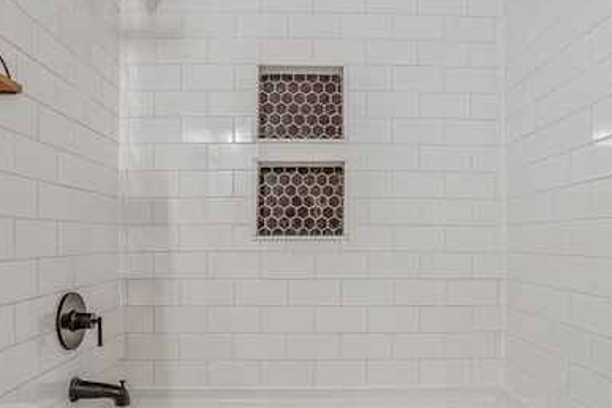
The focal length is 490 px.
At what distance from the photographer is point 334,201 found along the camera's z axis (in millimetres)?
1964

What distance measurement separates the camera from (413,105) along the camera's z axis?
1987mm

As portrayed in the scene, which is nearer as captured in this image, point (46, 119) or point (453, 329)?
point (46, 119)

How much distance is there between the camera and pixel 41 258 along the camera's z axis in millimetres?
1306

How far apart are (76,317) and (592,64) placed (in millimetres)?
1621

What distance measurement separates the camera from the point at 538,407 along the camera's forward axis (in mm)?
1595

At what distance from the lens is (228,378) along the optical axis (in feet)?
6.14

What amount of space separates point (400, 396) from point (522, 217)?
32.4 inches

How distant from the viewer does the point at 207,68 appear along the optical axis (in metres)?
1.99

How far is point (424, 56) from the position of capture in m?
2.01

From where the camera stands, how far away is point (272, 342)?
1.89 meters

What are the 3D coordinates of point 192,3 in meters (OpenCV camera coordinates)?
(-0.44, -0.77, 2.01)

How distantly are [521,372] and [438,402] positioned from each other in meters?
0.33

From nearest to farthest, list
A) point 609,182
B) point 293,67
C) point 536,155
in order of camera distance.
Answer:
1. point 609,182
2. point 536,155
3. point 293,67

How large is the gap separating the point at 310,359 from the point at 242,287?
0.39 meters

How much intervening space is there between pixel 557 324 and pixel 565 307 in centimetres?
8

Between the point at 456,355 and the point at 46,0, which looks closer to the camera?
the point at 46,0

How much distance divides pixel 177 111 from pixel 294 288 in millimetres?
830

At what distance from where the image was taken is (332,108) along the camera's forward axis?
201 centimetres

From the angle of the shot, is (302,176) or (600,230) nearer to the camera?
(600,230)

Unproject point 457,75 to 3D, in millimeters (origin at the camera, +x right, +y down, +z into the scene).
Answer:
(599, -500, 2006)

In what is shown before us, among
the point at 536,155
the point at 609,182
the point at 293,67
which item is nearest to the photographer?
the point at 609,182

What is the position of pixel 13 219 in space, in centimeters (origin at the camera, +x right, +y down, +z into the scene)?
(-70, 4, 119)
